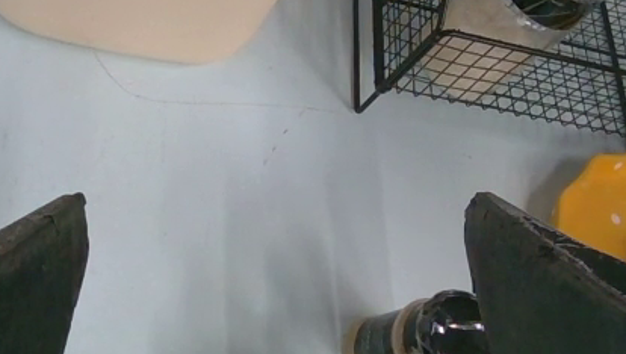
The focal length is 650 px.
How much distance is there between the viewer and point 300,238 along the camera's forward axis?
0.409 m

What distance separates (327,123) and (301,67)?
44mm

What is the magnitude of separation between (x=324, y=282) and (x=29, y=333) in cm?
29.9

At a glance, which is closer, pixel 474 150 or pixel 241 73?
pixel 241 73

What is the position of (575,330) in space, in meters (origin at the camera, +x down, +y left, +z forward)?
(0.022, -0.038, 0.098)

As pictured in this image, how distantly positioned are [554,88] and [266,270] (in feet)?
0.914

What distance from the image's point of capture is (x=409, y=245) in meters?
0.434

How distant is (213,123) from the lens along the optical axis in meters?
0.414

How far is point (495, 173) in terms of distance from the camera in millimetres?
479

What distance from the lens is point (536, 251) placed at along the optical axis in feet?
0.368

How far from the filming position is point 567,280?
0.100 meters

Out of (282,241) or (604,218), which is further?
(604,218)

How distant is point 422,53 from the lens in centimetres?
37.3

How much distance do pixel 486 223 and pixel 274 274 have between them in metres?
0.271

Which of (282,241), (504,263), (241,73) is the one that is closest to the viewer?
(504,263)

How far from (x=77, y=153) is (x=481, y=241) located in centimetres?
29.6

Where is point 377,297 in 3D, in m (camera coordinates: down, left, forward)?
(0.074, -0.039, 0.415)

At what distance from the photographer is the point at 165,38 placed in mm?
382

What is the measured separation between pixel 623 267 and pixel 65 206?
0.105m

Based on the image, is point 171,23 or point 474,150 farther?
point 474,150

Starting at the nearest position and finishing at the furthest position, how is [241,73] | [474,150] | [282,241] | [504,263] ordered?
[504,263], [282,241], [241,73], [474,150]

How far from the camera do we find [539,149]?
19.74 inches

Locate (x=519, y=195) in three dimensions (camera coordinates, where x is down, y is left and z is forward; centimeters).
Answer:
(1.3, -14.9, 48.1)
